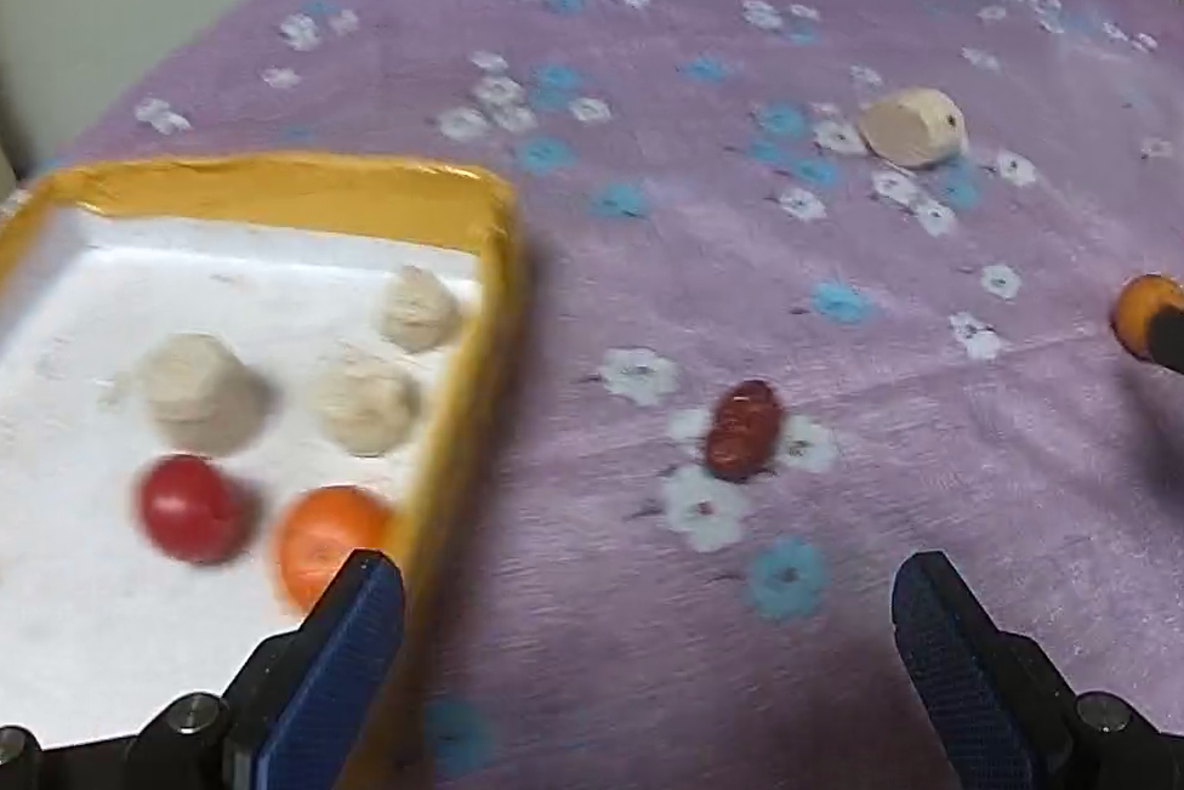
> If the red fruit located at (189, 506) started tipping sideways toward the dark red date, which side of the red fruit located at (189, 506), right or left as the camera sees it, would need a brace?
Right
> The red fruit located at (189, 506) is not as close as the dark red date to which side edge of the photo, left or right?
Right
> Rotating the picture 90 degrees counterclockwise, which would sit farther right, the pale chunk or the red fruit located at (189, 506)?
The red fruit
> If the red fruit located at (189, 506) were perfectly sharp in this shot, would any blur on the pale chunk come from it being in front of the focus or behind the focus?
Behind the focus
